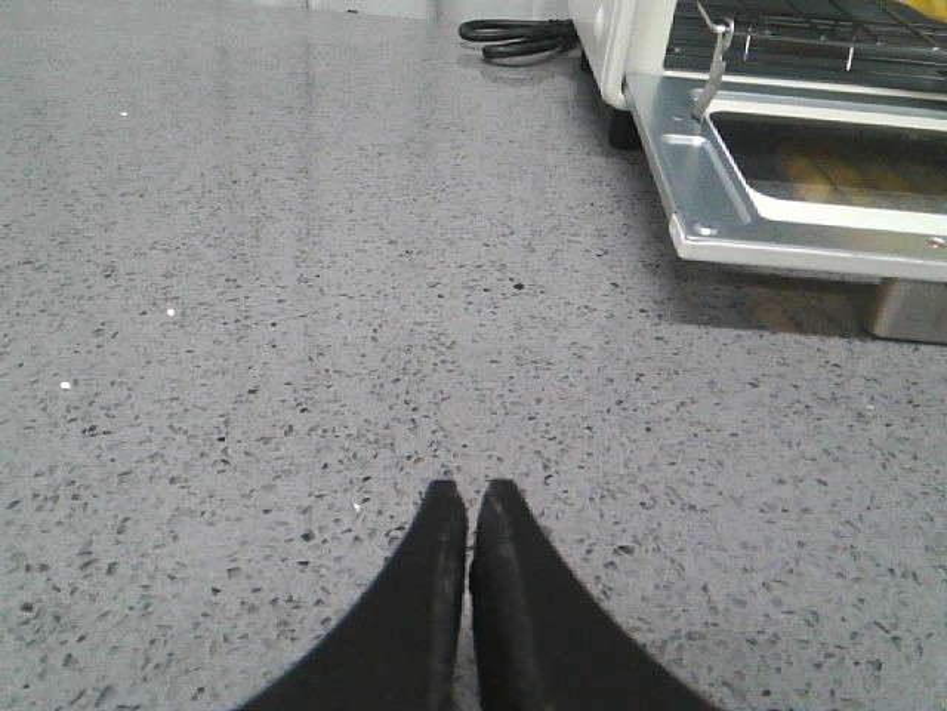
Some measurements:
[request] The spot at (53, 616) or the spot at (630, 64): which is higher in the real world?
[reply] The spot at (630, 64).
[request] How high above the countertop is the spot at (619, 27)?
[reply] 63 millimeters.
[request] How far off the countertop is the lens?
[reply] 140 millimeters.
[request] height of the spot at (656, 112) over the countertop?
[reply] 40 millimeters.
